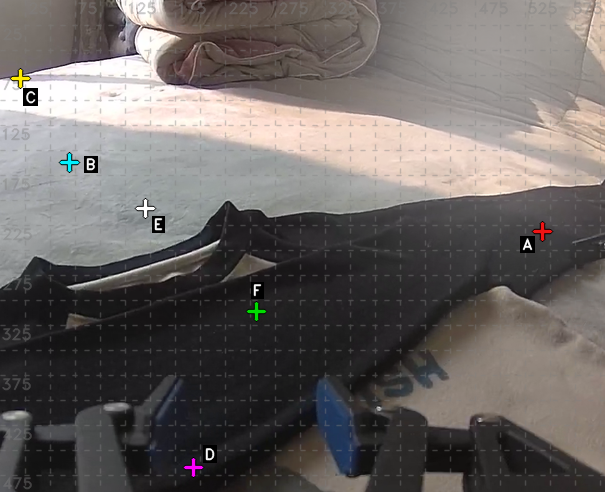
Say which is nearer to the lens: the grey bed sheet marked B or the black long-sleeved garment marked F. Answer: The black long-sleeved garment
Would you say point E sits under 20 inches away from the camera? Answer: Yes
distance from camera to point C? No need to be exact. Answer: 39 inches
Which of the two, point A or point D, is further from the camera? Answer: Point A
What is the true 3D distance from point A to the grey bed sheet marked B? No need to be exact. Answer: 20 inches
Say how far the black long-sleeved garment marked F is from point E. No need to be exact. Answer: 7 inches
